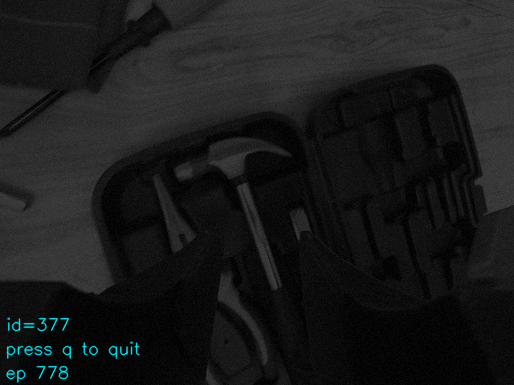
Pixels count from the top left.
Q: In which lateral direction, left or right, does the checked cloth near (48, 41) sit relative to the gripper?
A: Left
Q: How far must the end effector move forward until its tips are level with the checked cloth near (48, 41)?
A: 8.9cm
